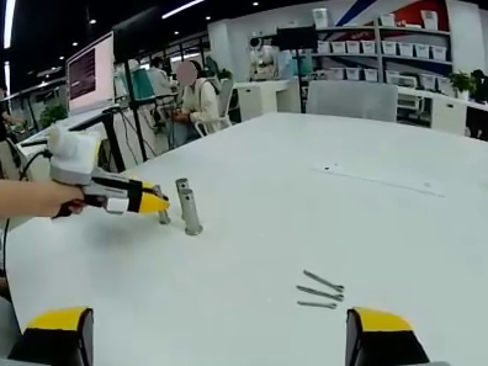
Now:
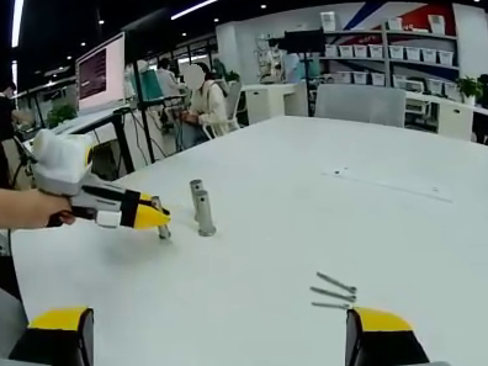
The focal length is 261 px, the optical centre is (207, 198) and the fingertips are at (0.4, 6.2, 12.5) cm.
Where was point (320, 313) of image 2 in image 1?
[308, 312]
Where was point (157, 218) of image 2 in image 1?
[158, 204]
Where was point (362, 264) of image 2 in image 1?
[351, 261]
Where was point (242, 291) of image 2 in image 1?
[229, 289]
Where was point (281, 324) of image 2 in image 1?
[268, 323]
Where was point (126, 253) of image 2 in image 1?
[118, 250]
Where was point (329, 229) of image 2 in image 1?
[318, 226]
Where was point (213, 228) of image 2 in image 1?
[200, 227]
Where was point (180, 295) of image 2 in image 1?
[169, 292]
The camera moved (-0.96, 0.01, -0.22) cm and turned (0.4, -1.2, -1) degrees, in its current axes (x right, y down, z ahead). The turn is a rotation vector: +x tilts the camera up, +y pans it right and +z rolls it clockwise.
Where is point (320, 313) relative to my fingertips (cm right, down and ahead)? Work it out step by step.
In image 1: (308, 312)
Lens distortion: too large to triangulate
Estimated depth ≈ 21.8 cm
Right of the camera ≈ 10.9 cm
Down from the camera ≈ 11.2 cm
From the fingertips = (right, down, depth) - fingertips = (10.9, 11.2, 21.8) - (0.4, 6.2, 12.5) = (10.5, 5.0, 9.3) cm
Would the fingertips close on that exact spot? no
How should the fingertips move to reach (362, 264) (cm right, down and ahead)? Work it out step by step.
In image 1: (351, 261)
Lens distortion: too large to triangulate
Estimated depth ≈ 26.2 cm
Right of the camera ≈ 18.3 cm
Down from the camera ≈ 7.9 cm
From the fingertips = (right, down, depth) - fingertips = (18.3, 7.9, 26.2) - (0.4, 6.2, 12.5) = (17.9, 1.7, 13.7) cm
Would the fingertips close on that exact spot? no
